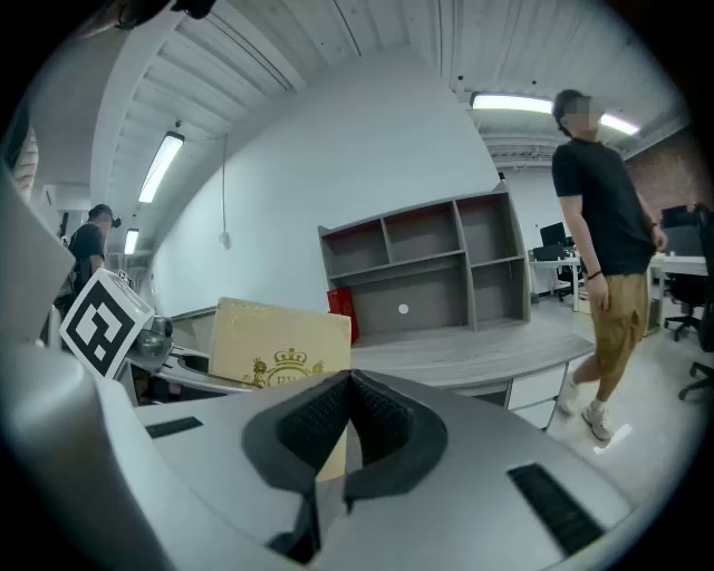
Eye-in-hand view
[request] Estimate how far pixel (396, 316) lies from the gold crown located at (291, 358) in the physical scene.
[reply] 722mm.
[request] Estimate how far pixel (298, 357) lies from pixel (453, 139) in the physical scene.
[reply] 1134mm.
[request] Estimate how far pixel (266, 339) lies from pixel (337, 189) in the physical scene.
[reply] 932mm.
